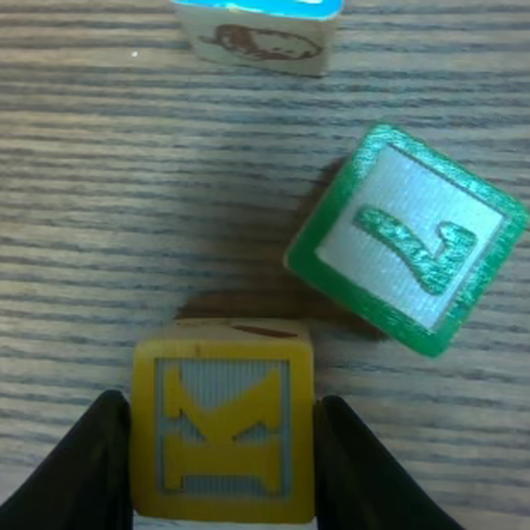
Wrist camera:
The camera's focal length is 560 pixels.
Prompt: What depth would a depth sensor at the camera report for the green-edged cube seen at <407, 236>? A rough figure will do.
Response: About 9 cm

Prompt: Give me the width of the green-edged cube seen at <407, 236>, please. A rough figure will do.
Response: About 3 cm

Prompt: Compute the depth of the yellow-lettered cube seen at <221, 469> in camera coordinates. A rough figure will do.
Response: About 8 cm

